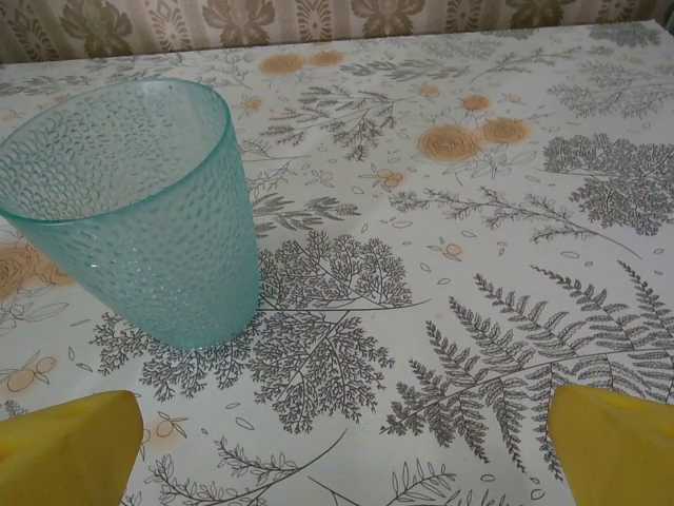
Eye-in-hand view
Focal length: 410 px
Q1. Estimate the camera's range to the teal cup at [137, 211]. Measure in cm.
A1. about 11.0 cm

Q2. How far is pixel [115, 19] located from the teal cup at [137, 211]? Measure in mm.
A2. about 385 mm

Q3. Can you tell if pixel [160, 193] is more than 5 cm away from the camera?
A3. yes

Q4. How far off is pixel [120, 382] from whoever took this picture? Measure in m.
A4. about 0.182 m

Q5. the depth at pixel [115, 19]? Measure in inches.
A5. about 15.3 in

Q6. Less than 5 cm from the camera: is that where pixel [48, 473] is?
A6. no

